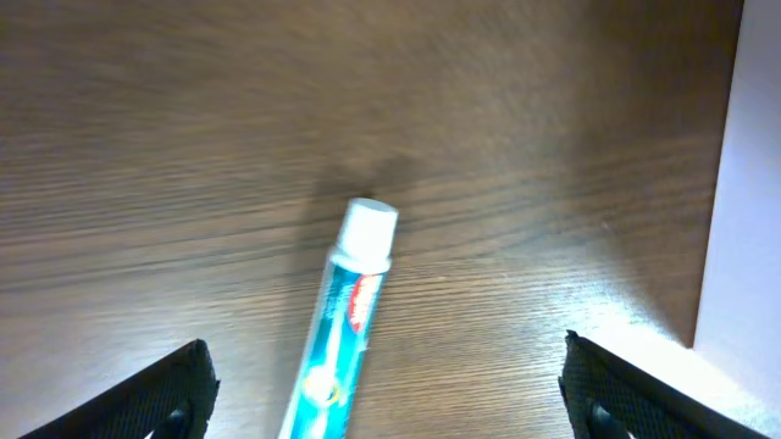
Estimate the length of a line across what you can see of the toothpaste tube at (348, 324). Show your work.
Actual span ≈ 2.1 cm
Endpoints: (314, 315), (367, 330)
Apparent span = sqrt((367 - 314)^2 + (330 - 315)^2) = 55 px
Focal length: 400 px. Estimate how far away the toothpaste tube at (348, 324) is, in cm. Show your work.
Depth = focal length * actual span / apparent span = 400 * 2.1 / 55 = 15.3 cm
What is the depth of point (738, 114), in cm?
15.2
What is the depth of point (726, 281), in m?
0.163
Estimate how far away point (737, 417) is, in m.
0.194
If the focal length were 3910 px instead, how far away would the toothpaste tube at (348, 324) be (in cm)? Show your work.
Depth = focal length * actual span / apparent span = 3910 * 2.1 / 55 = 149.3 cm
